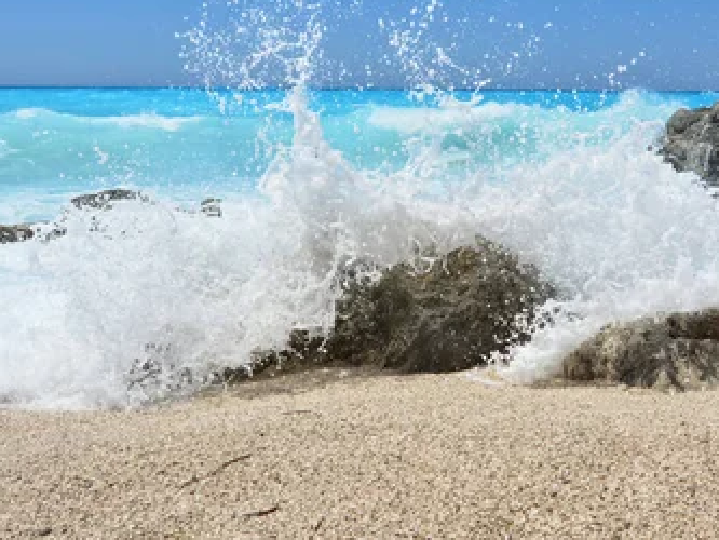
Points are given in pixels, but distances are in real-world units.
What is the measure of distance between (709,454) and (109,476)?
65.4 inches

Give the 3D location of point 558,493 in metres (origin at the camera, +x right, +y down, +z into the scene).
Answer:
(0.49, 0.56, 2.35)

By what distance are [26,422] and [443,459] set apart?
191cm

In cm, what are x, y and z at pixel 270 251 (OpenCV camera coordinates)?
(-43, -9, 481)

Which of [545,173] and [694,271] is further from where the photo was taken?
[545,173]

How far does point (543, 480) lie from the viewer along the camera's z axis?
2.42 m

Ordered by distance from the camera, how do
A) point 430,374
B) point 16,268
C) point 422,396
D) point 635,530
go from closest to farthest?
point 635,530, point 422,396, point 430,374, point 16,268

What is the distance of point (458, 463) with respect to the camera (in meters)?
2.60

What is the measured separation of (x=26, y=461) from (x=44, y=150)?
18.9 metres

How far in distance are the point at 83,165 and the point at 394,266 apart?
15.6 meters

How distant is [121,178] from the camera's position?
18282mm

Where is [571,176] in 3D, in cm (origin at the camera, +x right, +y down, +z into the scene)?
(109, -48, 488)

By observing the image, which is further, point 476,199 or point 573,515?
point 476,199

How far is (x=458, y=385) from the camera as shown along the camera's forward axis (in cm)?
385

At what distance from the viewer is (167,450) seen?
2926mm

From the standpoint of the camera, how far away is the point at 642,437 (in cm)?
265

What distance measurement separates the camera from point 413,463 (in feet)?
8.65

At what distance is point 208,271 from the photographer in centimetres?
483

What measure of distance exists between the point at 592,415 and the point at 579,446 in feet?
1.18

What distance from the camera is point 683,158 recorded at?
941cm

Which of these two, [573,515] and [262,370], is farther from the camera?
[262,370]

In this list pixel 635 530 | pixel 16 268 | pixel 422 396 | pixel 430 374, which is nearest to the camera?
pixel 635 530

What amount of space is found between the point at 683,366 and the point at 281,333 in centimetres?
181
